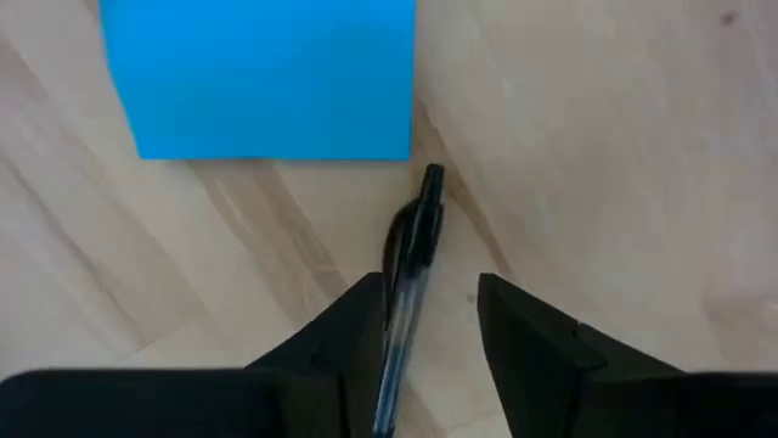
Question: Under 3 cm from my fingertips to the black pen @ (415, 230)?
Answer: yes

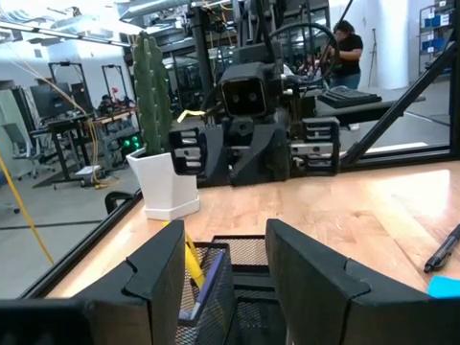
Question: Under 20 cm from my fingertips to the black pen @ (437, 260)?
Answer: no

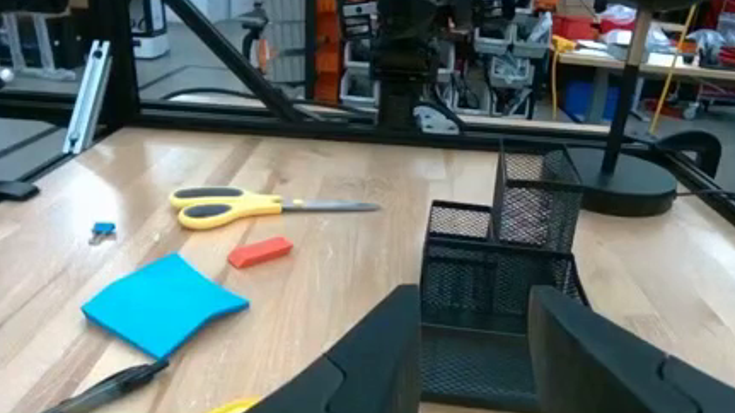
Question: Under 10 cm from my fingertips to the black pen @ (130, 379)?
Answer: no

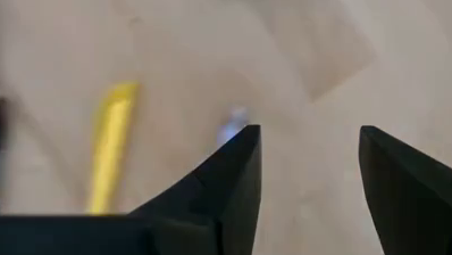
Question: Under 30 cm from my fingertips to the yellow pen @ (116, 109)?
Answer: yes

